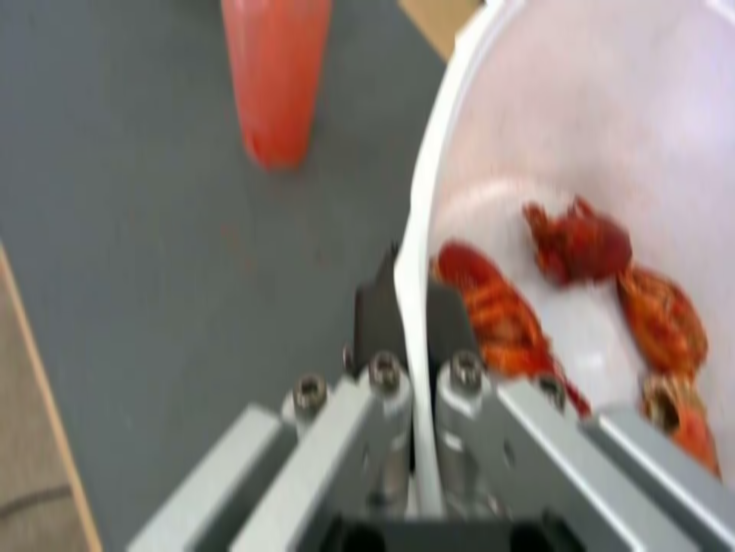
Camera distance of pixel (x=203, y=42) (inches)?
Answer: 13.2 inches
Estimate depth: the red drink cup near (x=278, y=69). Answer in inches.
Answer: 9.4 inches
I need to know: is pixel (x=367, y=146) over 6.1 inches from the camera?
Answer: Yes
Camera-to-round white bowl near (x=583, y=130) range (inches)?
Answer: 7.7 inches
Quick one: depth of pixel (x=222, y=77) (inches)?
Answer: 12.8 inches
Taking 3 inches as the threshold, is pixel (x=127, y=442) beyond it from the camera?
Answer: Yes
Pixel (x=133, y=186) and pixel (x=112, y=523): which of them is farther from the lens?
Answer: Pixel (x=133, y=186)
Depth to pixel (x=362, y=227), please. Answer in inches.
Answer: 11.6 inches
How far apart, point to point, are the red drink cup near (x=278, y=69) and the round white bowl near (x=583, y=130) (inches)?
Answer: 7.2 inches
